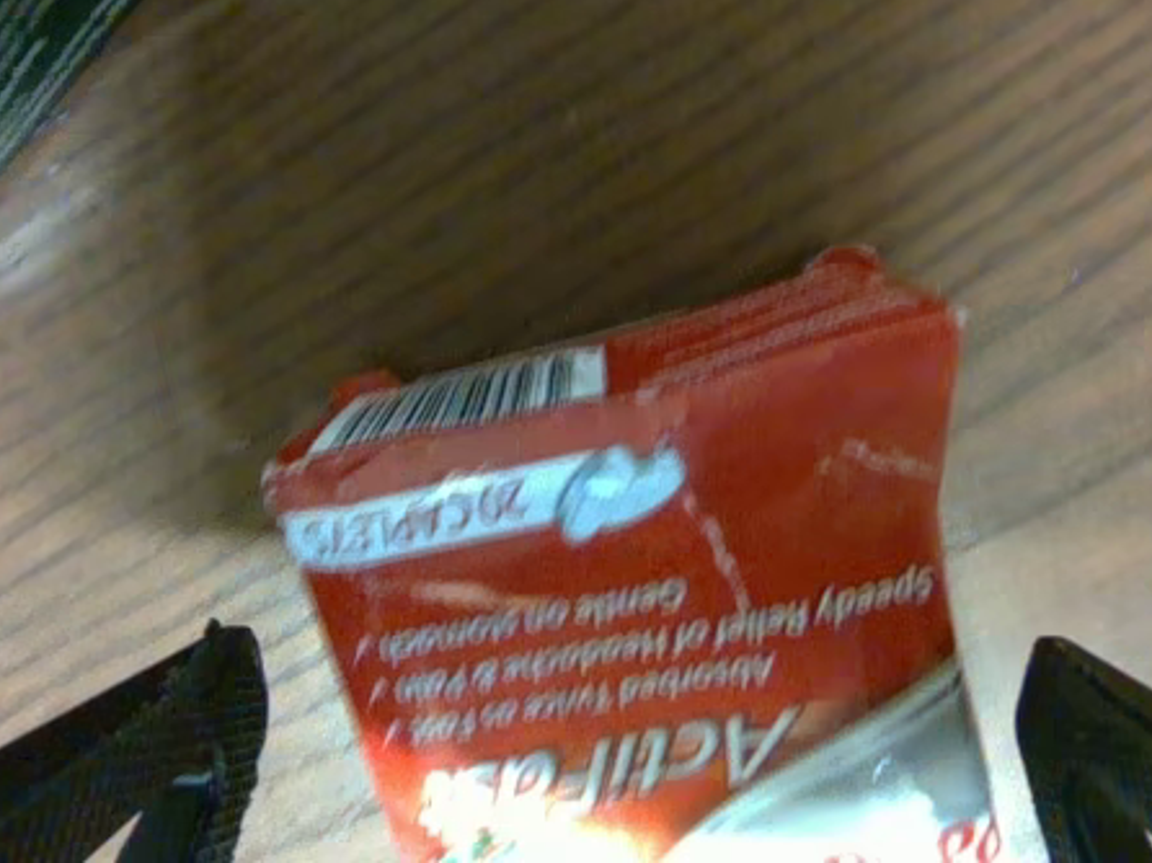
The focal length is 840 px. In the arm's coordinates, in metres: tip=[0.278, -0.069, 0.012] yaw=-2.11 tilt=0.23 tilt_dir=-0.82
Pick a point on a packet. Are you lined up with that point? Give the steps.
Packet: at (610, 528)
Spot straight below the gripper: (638, 701)
Offset right in the picture ≈ -0.003 m
Offset up in the picture ≈ 0.026 m
Picture right, in the arm's axes = (cos(yaw), sin(yaw)) = (cos(-2.11), sin(-2.11)) = (-0.513, -0.858)
Picture up, in the arm's axes = (-sin(yaw), cos(yaw)) = (0.858, -0.513)
Move = offset right × picture right + offset up × picture up = -0.003 × (-0.513, -0.858) + 0.026 × (0.858, -0.513) = (0.024, -0.011) m
New position = tip + move = (0.278, -0.069) + (0.024, -0.011) = (0.302, -0.080) m
Distance to move = √(0.024² + (-0.011)²) = 0.026 m
Lined up (within 0.02 m)? 0.026 ≥ 0.02, so no
